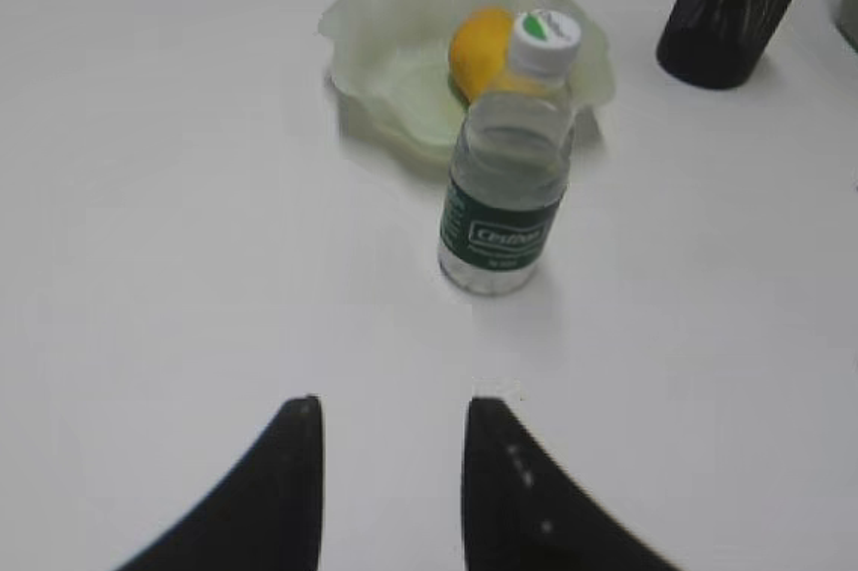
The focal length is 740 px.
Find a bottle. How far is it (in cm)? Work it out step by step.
Position in the image: (511, 155)
Endpoints: (457, 143), (569, 161)
Apparent size = √((569 − 457)² + (161 − 143)²) = 113 px
True size ≈ 5.7 cm
Depth = focal length × true size / apparent size = 740 × 5.7 / 113 = 37.3 cm
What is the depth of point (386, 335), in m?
0.42
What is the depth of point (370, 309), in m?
0.43
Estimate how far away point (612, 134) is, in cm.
55.1
